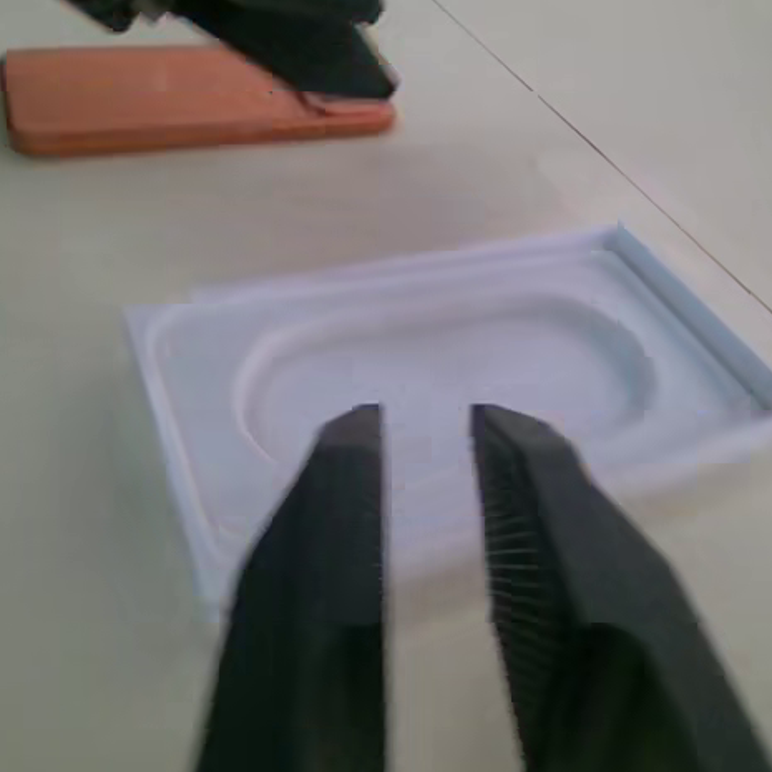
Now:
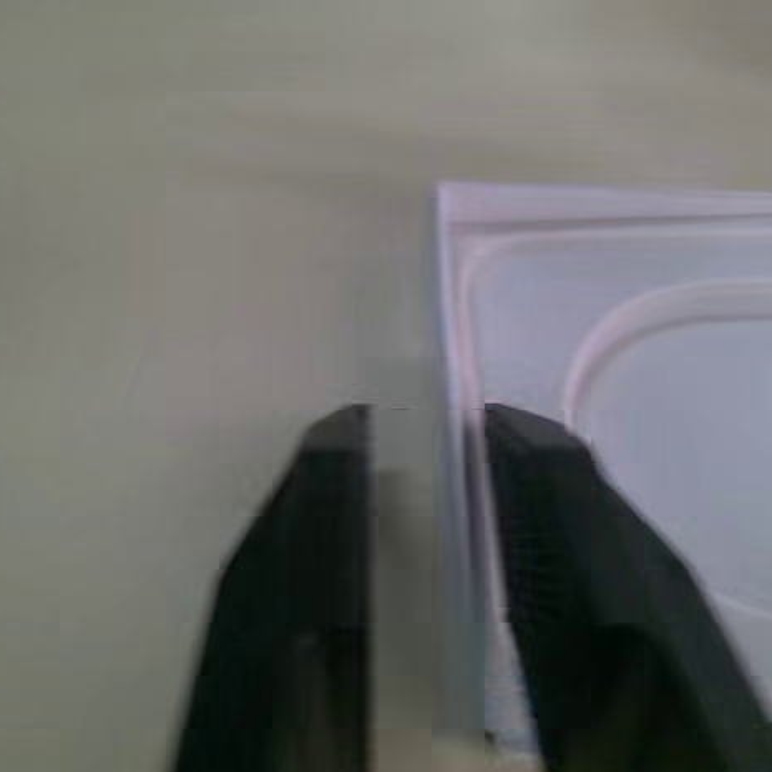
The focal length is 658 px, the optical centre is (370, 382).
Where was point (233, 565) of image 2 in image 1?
on the gripper
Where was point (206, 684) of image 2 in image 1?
on the gripper
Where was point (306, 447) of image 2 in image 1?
on the gripper
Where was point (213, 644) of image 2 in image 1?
on the gripper
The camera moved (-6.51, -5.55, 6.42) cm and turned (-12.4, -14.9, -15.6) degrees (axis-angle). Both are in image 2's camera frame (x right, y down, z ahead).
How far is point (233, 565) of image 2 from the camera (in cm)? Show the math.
Same point in image 1: it moves with the camera, so can't triangulate
Depth: about 6.8 cm
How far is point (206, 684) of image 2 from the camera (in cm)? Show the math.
Same point in image 1: it moves with the camera, so can't triangulate
Depth: about 6.0 cm
